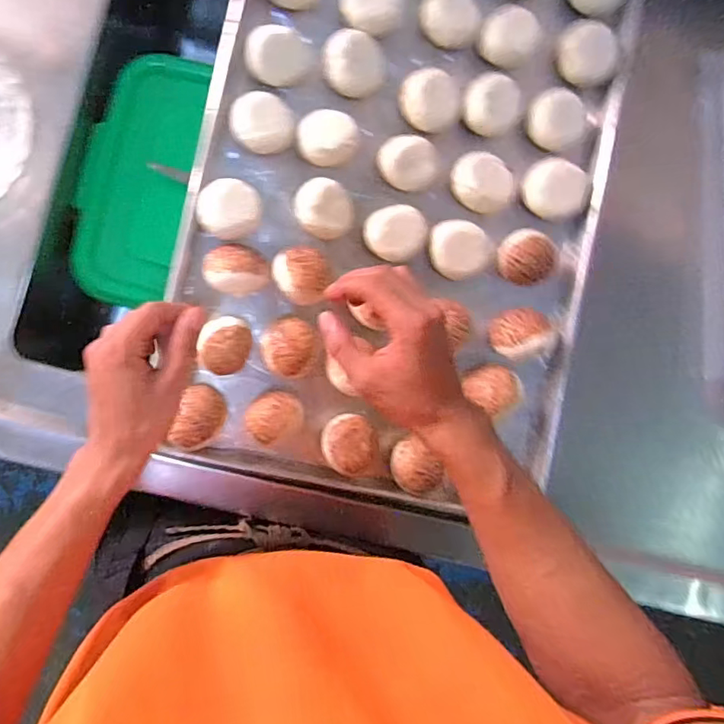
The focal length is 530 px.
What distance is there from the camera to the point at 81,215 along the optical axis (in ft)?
1.691

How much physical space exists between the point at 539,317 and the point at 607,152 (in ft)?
0.594

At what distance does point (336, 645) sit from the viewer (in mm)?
335

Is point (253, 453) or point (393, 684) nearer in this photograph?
point (393, 684)

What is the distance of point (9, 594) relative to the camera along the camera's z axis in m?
0.315

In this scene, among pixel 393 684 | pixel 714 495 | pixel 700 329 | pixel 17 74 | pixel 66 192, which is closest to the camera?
pixel 393 684

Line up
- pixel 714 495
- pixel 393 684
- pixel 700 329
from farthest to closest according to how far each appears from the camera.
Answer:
pixel 714 495, pixel 700 329, pixel 393 684

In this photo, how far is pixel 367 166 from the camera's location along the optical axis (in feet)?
1.742

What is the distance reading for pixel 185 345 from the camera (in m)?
0.375

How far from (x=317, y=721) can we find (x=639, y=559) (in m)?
0.663

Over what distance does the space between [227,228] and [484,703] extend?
0.386 meters

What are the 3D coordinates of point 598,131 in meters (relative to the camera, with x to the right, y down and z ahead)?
(0.234, -0.244, 0.569)

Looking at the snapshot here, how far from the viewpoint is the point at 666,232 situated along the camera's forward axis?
2.158 ft

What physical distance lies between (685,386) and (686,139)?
275 millimetres

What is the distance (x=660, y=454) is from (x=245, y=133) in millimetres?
630

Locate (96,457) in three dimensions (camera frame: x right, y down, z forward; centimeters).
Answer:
(-18.6, 6.3, 35.0)

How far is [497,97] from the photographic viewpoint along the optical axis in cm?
52.9

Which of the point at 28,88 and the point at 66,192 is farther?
the point at 66,192

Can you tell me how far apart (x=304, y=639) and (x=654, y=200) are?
608mm

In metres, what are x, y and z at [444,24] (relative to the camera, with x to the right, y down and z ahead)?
(0.078, -0.339, 0.510)

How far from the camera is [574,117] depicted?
549 millimetres

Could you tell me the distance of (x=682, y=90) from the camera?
2.050ft

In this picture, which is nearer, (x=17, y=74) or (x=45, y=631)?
(x=45, y=631)
